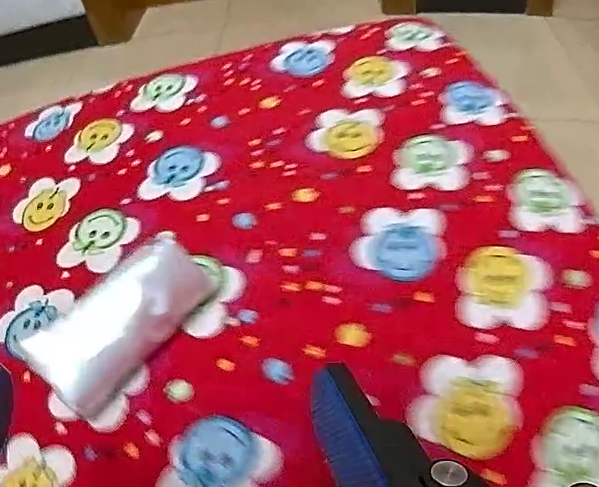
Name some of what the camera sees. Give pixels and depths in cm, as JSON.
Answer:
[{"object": "bag", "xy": [116, 328], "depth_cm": 17.0}]

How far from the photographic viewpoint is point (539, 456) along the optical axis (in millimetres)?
150

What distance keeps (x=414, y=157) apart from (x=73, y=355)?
0.172m

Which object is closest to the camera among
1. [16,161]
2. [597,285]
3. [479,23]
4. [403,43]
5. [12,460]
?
[12,460]

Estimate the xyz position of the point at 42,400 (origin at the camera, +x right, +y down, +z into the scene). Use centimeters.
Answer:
(-9.8, 6.3, 17.9)

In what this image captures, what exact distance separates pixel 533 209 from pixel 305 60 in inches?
6.36

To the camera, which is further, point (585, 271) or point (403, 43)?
point (403, 43)

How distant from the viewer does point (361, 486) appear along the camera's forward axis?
0.280 feet

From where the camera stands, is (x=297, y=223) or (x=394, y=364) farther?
(x=297, y=223)

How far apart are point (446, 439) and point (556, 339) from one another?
57 millimetres

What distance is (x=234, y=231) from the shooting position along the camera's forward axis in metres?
0.224

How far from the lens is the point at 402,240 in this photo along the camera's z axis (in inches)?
8.34

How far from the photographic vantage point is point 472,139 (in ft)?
0.802

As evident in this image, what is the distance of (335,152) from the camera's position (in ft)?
0.819

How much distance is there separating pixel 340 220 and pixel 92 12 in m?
1.486

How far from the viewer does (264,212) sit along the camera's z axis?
0.753 ft

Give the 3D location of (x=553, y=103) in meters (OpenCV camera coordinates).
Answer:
(0.629, -0.319, 1.113)

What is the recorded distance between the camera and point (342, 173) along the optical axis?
24.0 centimetres
